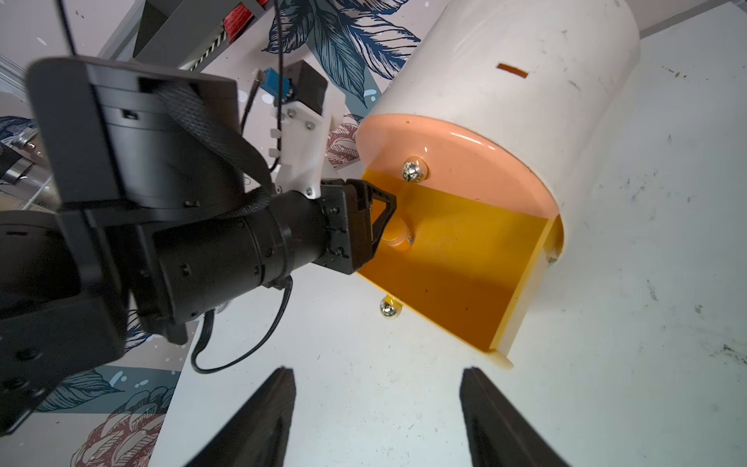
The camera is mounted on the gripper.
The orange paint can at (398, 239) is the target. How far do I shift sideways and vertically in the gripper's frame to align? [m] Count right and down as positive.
0.028, 0.066
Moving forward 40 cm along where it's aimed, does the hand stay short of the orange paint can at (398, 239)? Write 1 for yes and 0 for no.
0
